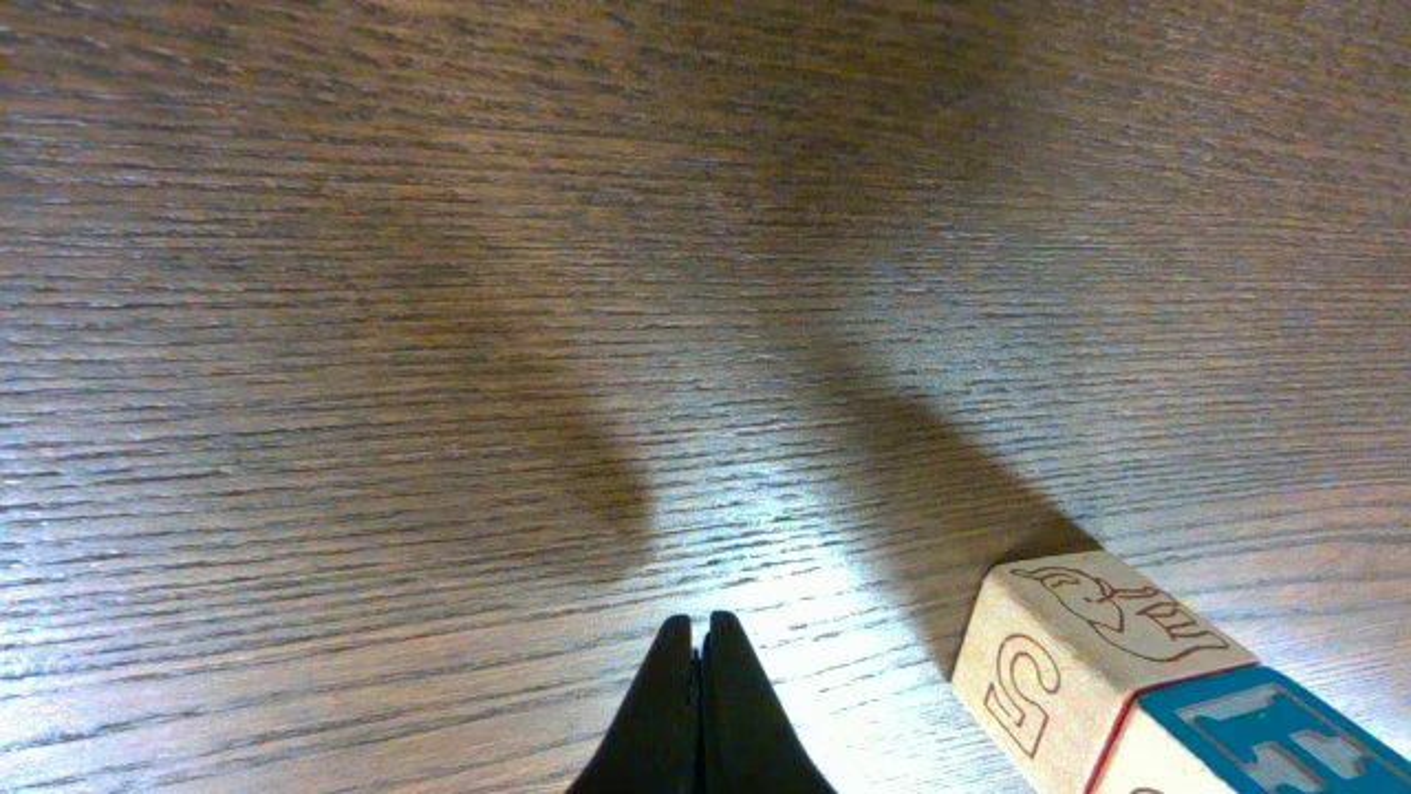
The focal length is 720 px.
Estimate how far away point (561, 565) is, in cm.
9.9
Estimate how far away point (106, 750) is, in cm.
8.9
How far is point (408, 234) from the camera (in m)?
0.08
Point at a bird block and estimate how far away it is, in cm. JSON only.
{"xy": [1081, 636], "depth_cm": 11.4}
